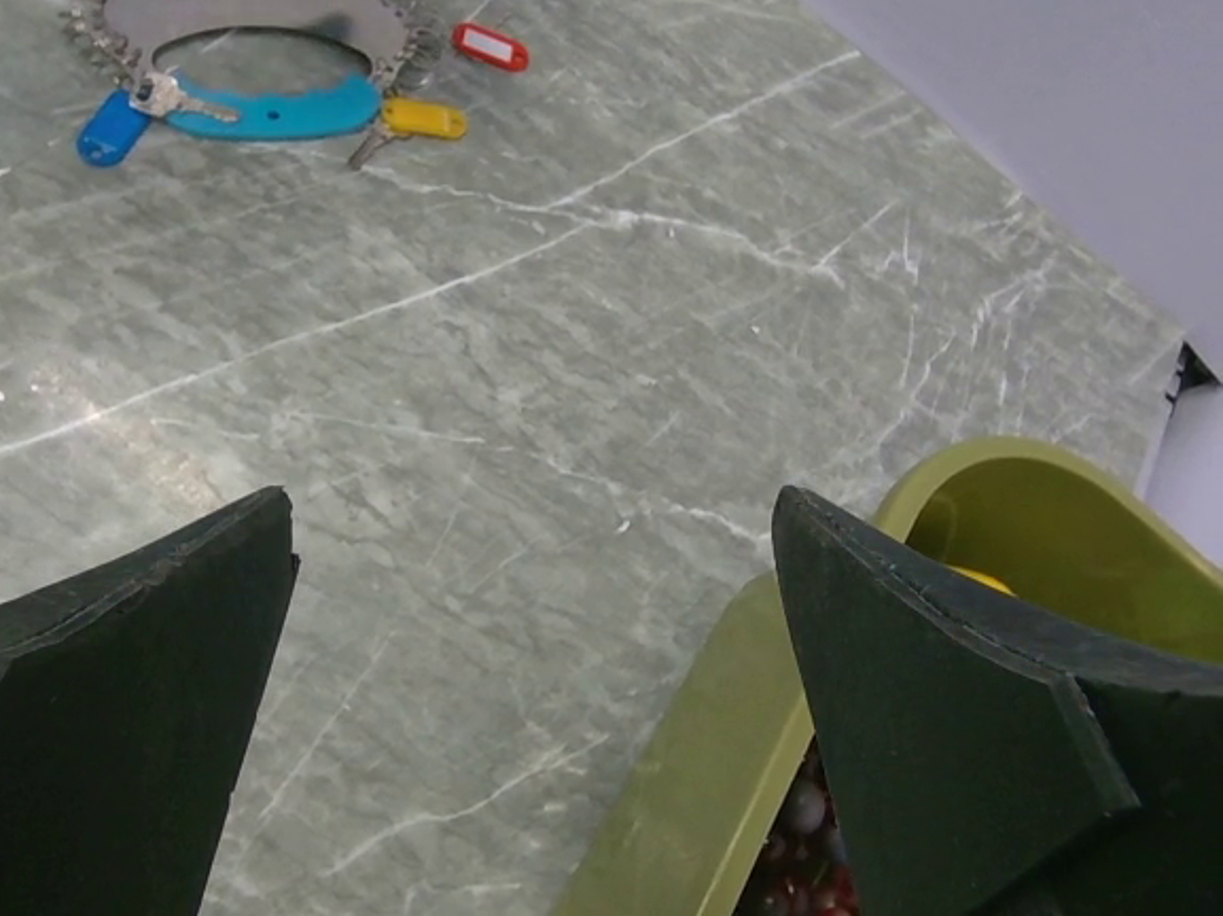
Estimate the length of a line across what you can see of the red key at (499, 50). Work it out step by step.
Actual size ≈ 4.7 cm
Endpoints: (455, 34), (528, 61)
Apparent size = √((528 − 455)² + (61 − 34)²) = 78 px
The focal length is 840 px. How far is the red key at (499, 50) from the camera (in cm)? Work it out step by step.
Depth = focal length × actual size ÷ apparent size = 840 × 4.7 ÷ 78 = 50.6 cm
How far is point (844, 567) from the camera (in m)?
0.113
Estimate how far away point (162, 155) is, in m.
0.422
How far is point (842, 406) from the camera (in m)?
0.496
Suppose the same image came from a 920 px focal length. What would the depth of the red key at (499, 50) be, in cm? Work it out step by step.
Depth = focal length × actual size ÷ apparent size = 920 × 4.7 ÷ 78 = 55.4 cm
